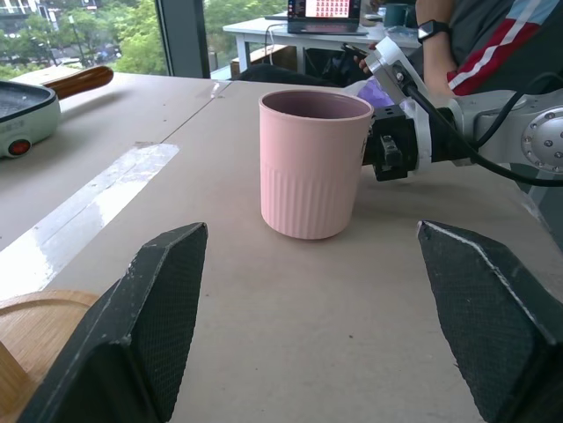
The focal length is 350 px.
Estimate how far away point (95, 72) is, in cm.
54.7
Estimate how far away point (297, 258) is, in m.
0.257
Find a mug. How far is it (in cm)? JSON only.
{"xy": [313, 131], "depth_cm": 21.8}
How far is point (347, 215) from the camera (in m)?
0.276
